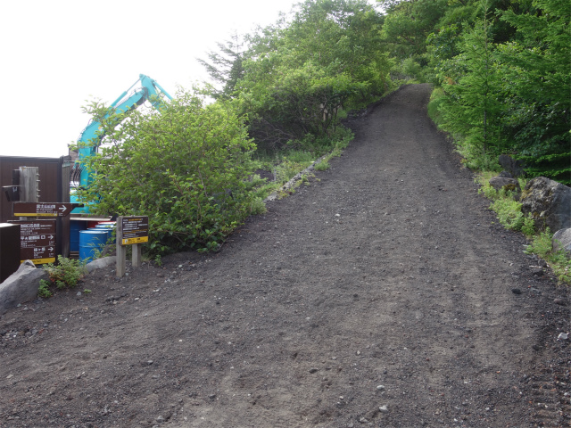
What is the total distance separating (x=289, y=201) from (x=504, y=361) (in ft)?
20.6

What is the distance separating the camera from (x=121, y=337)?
441 cm

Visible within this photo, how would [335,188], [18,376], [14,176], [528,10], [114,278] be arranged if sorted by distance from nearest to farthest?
1. [18,376]
2. [114,278]
3. [14,176]
4. [335,188]
5. [528,10]

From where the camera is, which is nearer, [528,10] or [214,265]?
[214,265]

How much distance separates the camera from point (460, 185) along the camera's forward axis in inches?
401

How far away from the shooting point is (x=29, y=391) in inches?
140

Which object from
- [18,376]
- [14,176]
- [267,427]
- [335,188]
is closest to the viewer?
[267,427]

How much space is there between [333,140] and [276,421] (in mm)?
13922

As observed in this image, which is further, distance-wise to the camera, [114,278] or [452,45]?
[452,45]

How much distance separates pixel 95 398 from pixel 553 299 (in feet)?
16.4

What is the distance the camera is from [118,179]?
6852mm

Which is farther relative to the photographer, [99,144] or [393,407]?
[99,144]

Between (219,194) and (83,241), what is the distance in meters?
2.45

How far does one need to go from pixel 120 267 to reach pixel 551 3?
8682 mm

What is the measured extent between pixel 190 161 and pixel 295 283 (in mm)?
2826

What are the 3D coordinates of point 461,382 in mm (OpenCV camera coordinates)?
(1510, 1449, 3541)

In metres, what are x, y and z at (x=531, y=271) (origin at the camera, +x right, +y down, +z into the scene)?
(3.36, 0.79, 5.65)

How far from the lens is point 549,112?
9.42 meters

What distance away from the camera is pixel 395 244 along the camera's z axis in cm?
675

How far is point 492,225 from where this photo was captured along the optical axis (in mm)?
7527

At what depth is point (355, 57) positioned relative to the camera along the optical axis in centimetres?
2105

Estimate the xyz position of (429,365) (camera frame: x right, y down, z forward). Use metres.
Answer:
(1.31, 1.38, 3.77)

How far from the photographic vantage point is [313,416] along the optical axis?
316cm
